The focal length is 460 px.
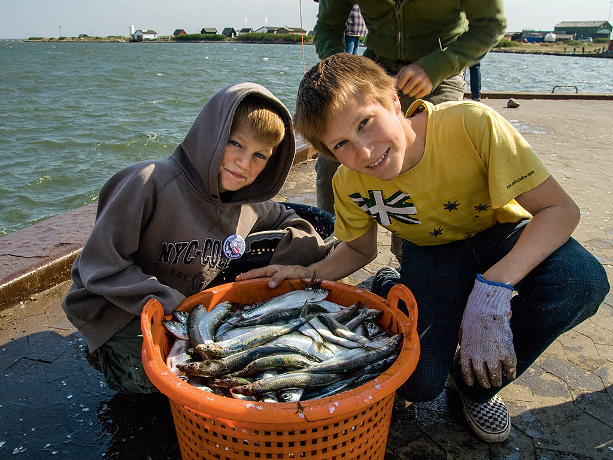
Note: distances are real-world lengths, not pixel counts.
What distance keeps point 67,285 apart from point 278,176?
198cm

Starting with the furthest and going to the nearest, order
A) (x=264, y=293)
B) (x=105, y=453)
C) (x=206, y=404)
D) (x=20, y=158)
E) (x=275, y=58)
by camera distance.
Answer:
1. (x=275, y=58)
2. (x=20, y=158)
3. (x=264, y=293)
4. (x=105, y=453)
5. (x=206, y=404)

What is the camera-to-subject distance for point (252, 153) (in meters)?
2.85

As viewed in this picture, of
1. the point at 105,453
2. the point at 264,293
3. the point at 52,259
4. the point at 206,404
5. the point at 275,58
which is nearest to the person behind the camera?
the point at 206,404

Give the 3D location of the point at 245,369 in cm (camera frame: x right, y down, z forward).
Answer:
(-26, 61, 201)

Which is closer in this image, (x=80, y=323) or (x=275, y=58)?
(x=80, y=323)

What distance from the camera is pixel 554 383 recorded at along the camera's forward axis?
2.74m

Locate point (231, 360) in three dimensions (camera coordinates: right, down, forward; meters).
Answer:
(-0.33, 0.58, 2.04)

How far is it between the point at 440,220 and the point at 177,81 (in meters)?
27.8

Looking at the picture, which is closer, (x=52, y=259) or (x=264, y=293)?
(x=264, y=293)

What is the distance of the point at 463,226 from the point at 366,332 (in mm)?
902

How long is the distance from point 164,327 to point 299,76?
3179 centimetres

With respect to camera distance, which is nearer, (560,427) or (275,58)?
(560,427)

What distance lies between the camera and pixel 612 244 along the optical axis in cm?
450

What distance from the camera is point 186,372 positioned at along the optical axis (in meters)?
1.93

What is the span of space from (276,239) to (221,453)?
177 centimetres

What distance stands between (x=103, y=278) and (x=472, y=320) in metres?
1.85

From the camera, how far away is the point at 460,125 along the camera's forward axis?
2.42m

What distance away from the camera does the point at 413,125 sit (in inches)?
100

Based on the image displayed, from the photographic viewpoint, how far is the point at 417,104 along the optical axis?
265 centimetres

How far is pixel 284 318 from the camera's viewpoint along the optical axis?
97.8 inches

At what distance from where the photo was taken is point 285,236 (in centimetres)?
315

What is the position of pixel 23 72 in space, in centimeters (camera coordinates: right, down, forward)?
(-1914, -1067, 3116)
